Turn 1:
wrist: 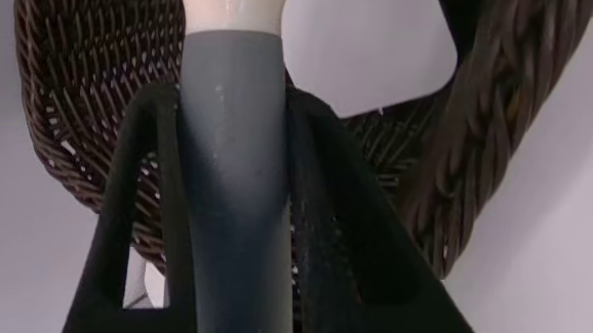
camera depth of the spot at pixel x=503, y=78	16.3cm
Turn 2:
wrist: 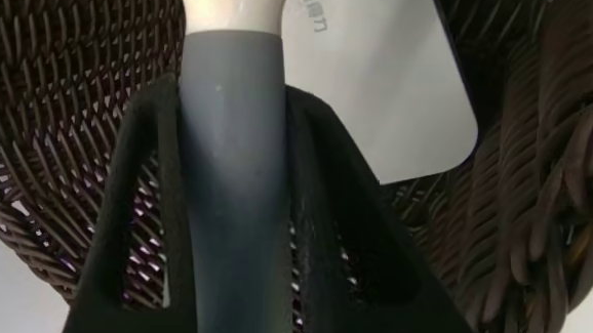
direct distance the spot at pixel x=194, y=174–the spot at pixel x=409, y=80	9.9cm
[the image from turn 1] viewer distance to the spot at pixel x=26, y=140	33.6cm
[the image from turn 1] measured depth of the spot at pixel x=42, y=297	42.6cm
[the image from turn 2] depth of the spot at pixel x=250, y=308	11.4cm
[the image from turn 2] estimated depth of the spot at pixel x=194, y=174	11.5cm
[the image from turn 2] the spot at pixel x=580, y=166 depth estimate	11.7cm
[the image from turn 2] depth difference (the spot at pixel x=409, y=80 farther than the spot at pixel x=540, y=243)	7.0cm
